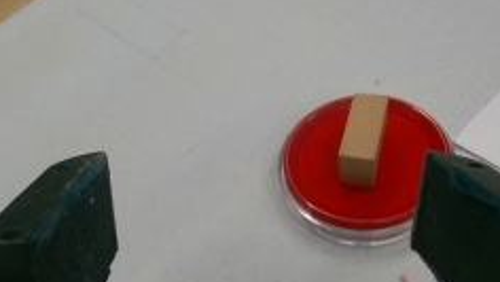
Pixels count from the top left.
A gripper closing on the small wooden block stamp needs an opening of about 15 mm.
Measured end to end, the small wooden block stamp is approximately 41 mm.
